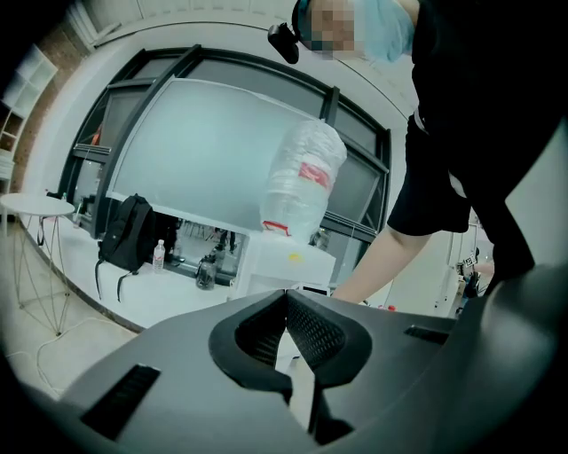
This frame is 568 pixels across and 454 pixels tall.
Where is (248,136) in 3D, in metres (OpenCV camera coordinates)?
(-0.304, -0.749, 0.974)

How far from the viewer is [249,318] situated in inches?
2.63

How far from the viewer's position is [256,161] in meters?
1.01

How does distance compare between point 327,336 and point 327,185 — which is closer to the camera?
point 327,336

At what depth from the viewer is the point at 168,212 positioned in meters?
0.84

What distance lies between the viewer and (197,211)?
0.92 meters

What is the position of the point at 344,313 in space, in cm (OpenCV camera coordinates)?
(3.6, 5.2, 6.8)

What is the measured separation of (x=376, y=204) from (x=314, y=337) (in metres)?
1.71

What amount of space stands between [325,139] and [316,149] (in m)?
0.07

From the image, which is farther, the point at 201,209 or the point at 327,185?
the point at 201,209

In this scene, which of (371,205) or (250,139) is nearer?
(250,139)

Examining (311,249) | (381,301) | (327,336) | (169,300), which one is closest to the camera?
(327,336)

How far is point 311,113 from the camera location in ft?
3.81

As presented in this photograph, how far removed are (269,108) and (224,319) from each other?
4.853 ft

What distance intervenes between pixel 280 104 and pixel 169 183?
1208 millimetres

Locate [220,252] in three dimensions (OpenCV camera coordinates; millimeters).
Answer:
(-521, 206, 1006)

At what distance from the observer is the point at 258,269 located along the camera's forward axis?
395mm

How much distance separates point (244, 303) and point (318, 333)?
5.2 cm

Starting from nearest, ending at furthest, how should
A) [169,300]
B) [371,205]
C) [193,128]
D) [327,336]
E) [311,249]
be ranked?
1. [327,336]
2. [311,249]
3. [169,300]
4. [193,128]
5. [371,205]

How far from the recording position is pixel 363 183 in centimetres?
136.7

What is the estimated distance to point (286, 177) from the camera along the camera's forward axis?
0.47m

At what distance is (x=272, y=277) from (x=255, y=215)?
0.70 m

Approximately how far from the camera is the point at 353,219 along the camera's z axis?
136.2 cm
